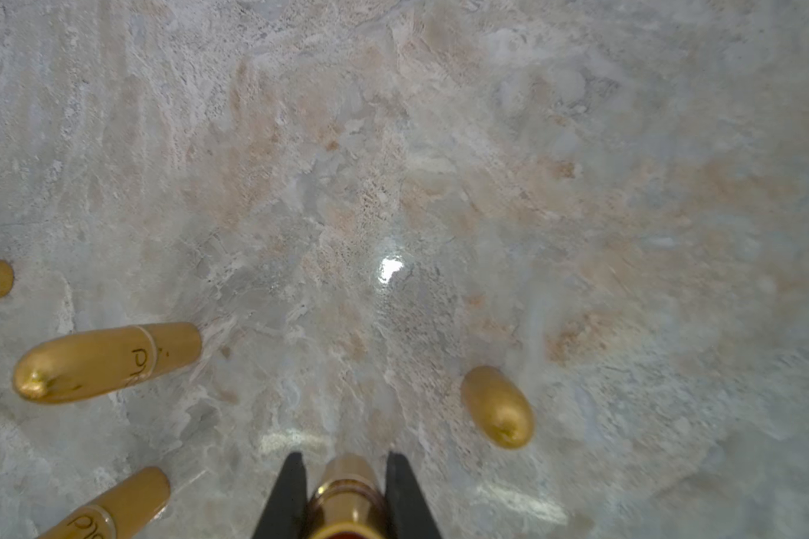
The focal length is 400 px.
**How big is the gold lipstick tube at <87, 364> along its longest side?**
~6.9 cm.

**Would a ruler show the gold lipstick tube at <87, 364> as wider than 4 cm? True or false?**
False.

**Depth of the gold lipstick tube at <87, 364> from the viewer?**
~11.3 cm.

